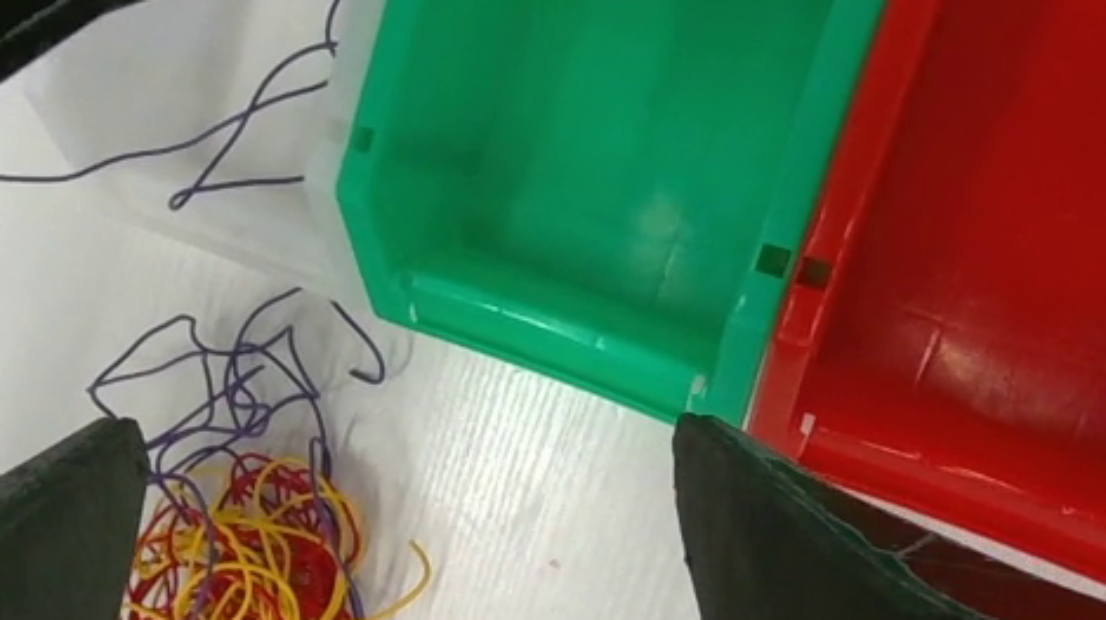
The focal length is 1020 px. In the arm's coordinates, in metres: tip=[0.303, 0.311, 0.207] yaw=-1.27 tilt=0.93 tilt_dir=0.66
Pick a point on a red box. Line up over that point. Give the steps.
Red box: at (1095, 357)
Spot straight below the gripper: (632, 361)
Offset right in the image ≈ 0.118 m
Offset up in the image ≈ 0.002 m
Image right, in the arm's axes = (cos(yaw), sin(yaw)) = (cos(-1.27), sin(-1.27)) = (0.296, -0.955)
Image up, in the arm's axes = (-sin(yaw), cos(yaw)) = (0.955, 0.296)
Move = offset right × image right + offset up × image up = 0.118 × (0.296, -0.955) + 0.002 × (0.955, 0.296) = (0.037, -0.112) m
Goal = tip + move = (0.303, 0.311) + (0.037, -0.112) = (0.340, 0.199) m
Length of the move = √(0.037² + (-0.112)²) = 0.118 m
Lined up to begin with (within 0.02 m)? 0.118 ≥ 0.02, so no
